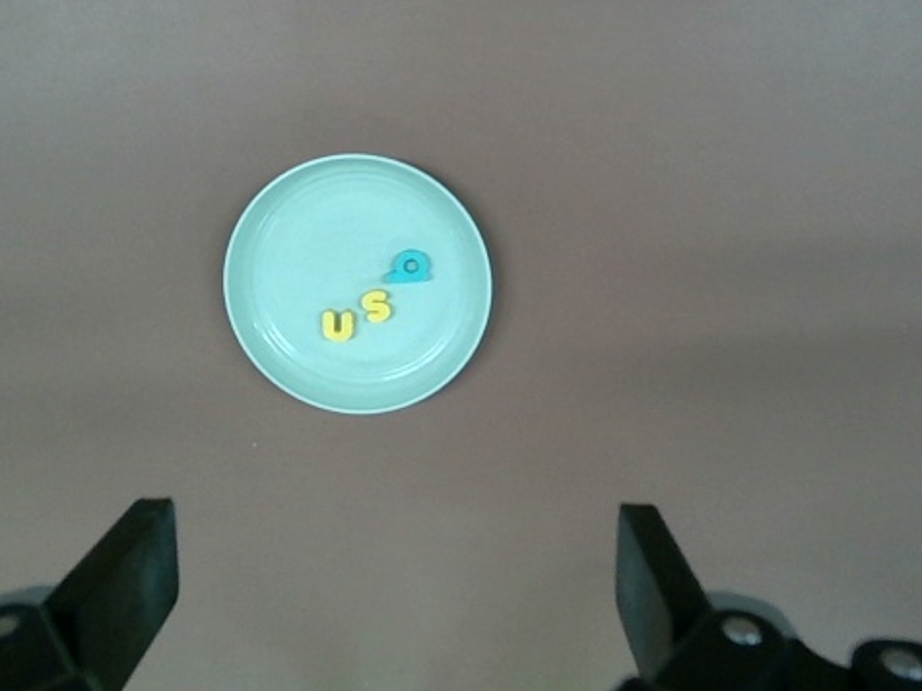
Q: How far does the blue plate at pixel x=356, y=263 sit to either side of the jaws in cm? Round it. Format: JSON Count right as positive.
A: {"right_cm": -6}
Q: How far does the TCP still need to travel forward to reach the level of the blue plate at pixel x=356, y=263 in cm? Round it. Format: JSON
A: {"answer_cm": 41}
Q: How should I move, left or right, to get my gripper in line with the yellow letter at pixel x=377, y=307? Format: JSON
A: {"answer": "left"}
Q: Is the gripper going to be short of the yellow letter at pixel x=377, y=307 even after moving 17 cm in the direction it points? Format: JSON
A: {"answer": true}
